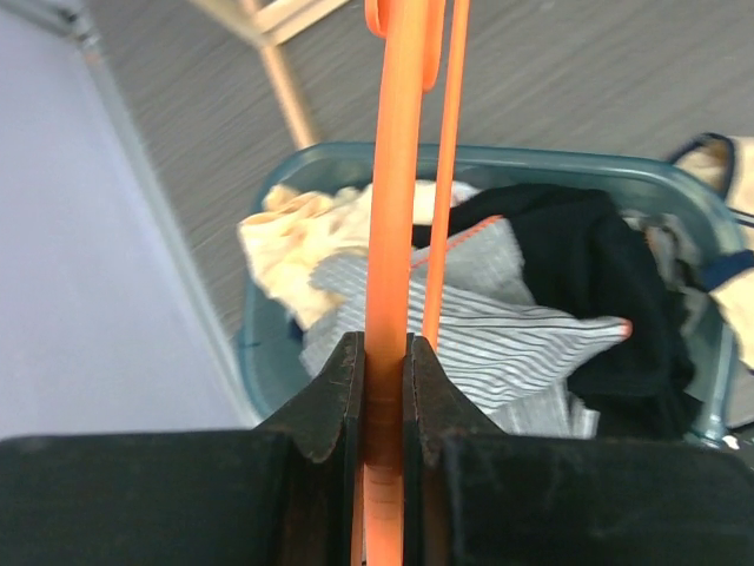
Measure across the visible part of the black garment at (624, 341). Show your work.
True span ≈ 20.1 cm
Opposite edges: (510, 186), (688, 428)
Span in pixels = √((688 - 510)² + (428 - 186)²) = 300 px
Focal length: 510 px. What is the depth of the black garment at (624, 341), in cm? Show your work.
Distance from the camera = focal length × true span / span in pixels = 510 × 20.1 / 300 = 34.2 cm
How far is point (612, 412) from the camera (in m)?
0.324
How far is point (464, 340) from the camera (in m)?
0.341
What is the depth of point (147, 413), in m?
0.487
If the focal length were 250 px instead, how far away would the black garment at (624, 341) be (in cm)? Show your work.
Distance from the camera = focal length × true span / span in pixels = 250 × 20.1 / 300 = 16.8 cm
